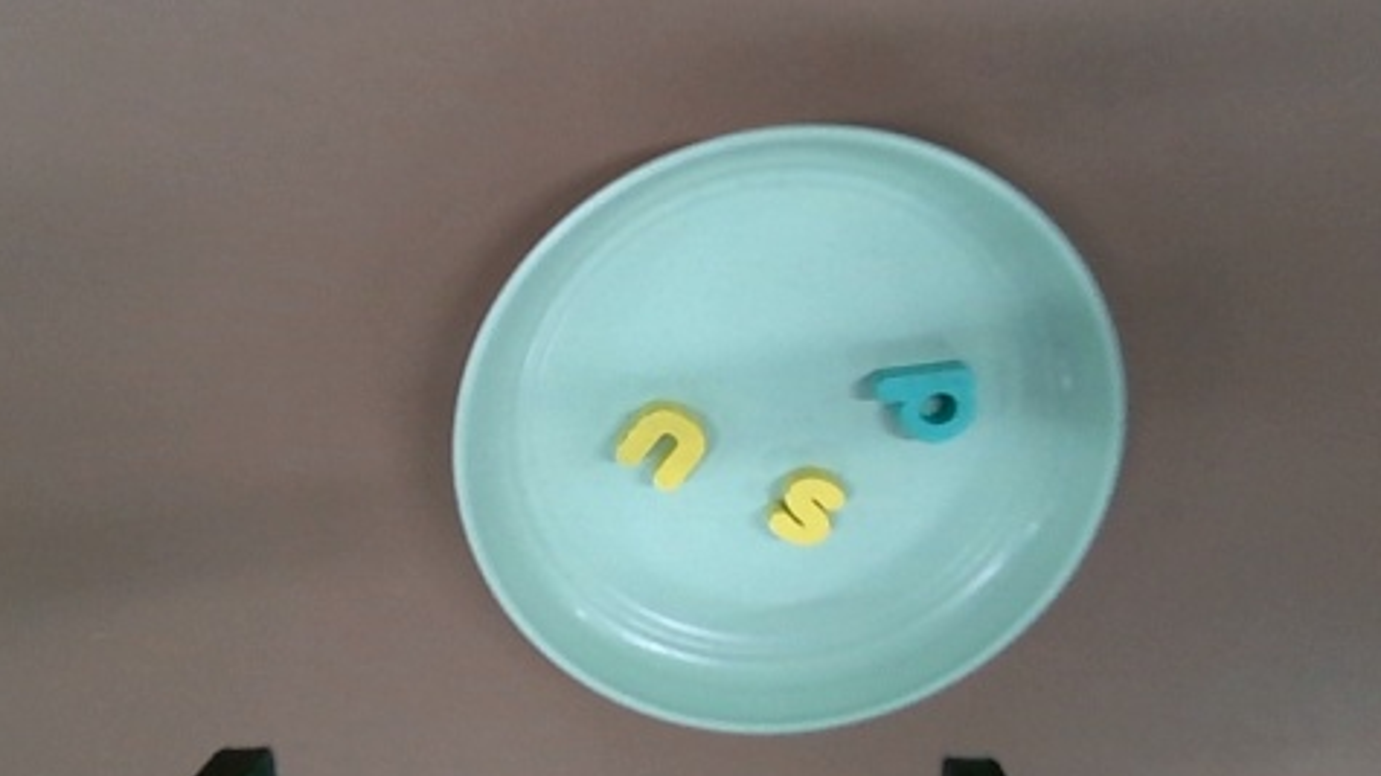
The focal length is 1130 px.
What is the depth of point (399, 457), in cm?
34.9
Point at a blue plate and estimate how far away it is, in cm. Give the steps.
Pixel: (774, 265)
Endpoints: (470, 535), (1110, 322)
Size in pixels = √((1110 − 470)² + (535 − 322)²) = 675 px
Physical size ≈ 19.6 cm
Depth = focal length × physical size / size in pixels = 1130 × 19.6 / 675 = 32.8 cm
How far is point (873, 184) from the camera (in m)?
0.319
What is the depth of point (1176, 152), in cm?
33.1
